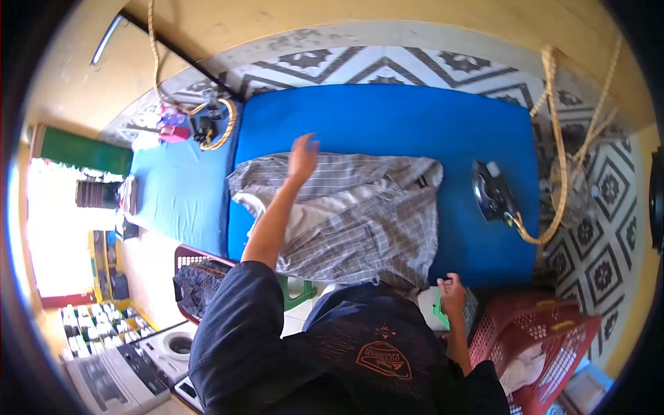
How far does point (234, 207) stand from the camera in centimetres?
74.2

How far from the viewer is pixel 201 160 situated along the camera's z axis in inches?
31.85

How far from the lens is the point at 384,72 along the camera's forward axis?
24.04 inches

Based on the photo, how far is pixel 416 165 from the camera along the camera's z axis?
0.61 metres

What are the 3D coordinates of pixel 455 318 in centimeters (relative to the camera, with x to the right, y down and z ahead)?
(29.1, 29.9, 42.5)

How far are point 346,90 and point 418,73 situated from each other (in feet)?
0.96

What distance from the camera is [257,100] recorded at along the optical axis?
782 mm

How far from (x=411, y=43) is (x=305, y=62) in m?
0.33

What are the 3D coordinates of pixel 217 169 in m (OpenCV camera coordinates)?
(-0.520, -0.130, 0.783)

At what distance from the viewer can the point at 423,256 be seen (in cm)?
58.6

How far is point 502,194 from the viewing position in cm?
52.7

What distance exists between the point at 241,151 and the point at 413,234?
711 millimetres

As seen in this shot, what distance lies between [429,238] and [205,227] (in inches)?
34.09

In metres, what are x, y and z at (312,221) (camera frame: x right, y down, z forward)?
(-0.093, 0.069, 0.692)

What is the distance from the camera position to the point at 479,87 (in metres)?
0.56

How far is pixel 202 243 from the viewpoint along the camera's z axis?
0.77 metres
